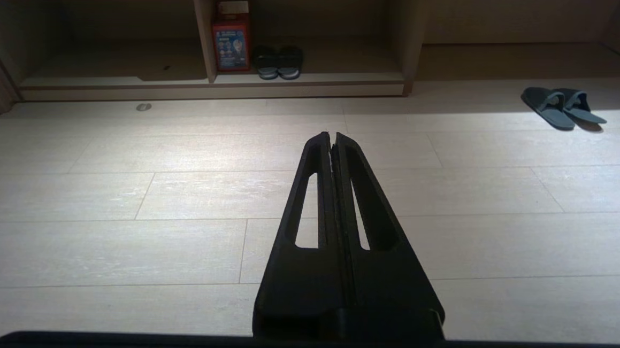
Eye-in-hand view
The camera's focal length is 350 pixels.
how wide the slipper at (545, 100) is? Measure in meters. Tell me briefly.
Around 0.12m across.
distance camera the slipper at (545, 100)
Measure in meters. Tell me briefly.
Maybe 1.34m.
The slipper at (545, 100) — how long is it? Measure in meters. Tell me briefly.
Estimated 0.23m.
